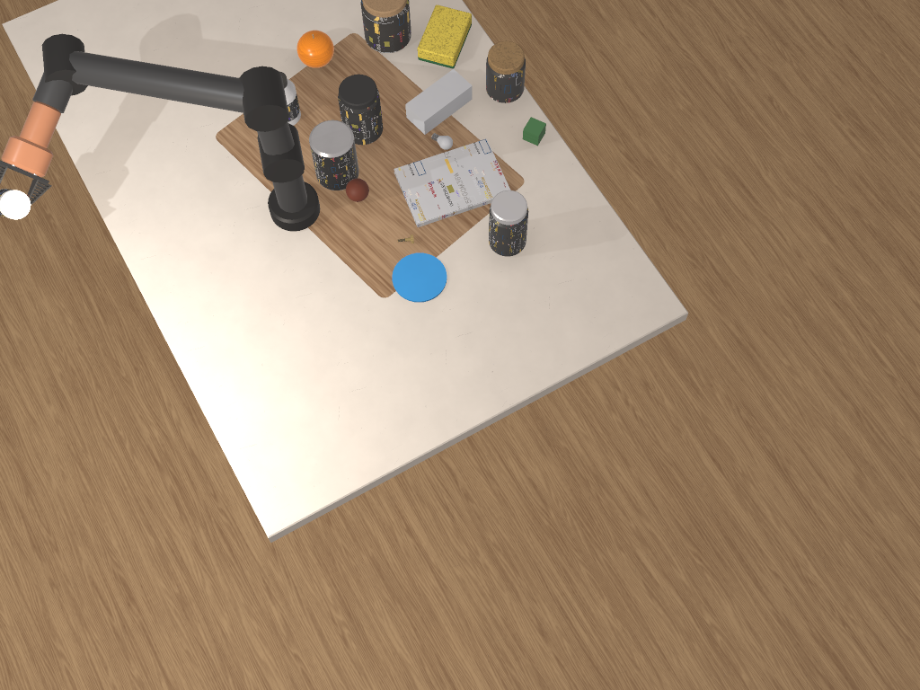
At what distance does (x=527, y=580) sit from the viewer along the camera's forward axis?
2746 mm

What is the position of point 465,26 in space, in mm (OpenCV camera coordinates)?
(11, -574, 2247)

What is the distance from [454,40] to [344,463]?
0.81m

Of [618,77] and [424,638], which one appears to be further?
[618,77]

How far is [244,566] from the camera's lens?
276.6 centimetres

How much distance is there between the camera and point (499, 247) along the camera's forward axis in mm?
2055

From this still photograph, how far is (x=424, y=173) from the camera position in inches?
84.23

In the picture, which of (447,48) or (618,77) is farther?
(618,77)

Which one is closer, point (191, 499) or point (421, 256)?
point (421, 256)

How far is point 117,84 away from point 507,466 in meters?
1.33

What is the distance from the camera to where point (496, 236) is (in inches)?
79.95

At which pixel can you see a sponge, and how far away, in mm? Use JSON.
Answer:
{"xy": [444, 36], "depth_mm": 2237}

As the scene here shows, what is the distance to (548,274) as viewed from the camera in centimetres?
206.8

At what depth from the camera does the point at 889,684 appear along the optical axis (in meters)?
2.65

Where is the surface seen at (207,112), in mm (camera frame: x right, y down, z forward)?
(-447, -412, 2211)

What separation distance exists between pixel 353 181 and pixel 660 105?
1412mm

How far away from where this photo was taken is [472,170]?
214.2 cm

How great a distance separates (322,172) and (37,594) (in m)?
1.27
